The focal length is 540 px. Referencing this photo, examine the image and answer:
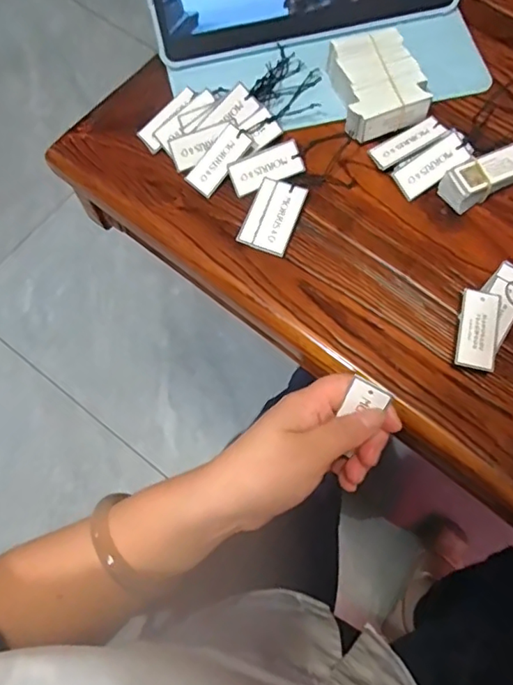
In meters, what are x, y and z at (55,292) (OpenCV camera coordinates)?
(-0.437, -0.108, 1.176)

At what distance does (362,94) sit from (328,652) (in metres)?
0.423

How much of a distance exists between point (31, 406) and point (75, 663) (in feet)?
3.076

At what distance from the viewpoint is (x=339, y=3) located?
0.469m

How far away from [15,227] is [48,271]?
0.165 metres

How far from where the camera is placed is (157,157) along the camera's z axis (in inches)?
17.40

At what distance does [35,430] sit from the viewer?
107.8cm

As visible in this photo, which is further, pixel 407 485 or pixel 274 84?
pixel 407 485

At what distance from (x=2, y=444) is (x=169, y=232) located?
83.8 centimetres

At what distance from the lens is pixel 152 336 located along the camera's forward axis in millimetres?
1171

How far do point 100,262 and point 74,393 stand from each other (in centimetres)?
28.9

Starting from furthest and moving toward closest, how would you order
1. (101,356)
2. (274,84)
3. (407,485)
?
(101,356)
(407,485)
(274,84)

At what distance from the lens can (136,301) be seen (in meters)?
1.179

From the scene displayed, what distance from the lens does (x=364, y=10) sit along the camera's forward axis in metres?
0.479

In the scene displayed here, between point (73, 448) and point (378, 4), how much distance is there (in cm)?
93.4

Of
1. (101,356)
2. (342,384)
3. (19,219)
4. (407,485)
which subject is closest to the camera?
(342,384)

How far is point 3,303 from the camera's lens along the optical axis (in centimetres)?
123.3

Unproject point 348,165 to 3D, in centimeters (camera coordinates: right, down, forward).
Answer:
(7.2, -13.9, 42.7)

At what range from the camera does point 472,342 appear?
1.221 ft

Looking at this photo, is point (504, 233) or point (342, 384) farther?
point (504, 233)

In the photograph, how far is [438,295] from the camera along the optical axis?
40.3 cm

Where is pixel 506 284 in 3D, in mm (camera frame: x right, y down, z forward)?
(179, -42, 388)

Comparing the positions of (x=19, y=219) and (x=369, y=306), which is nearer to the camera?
(x=369, y=306)
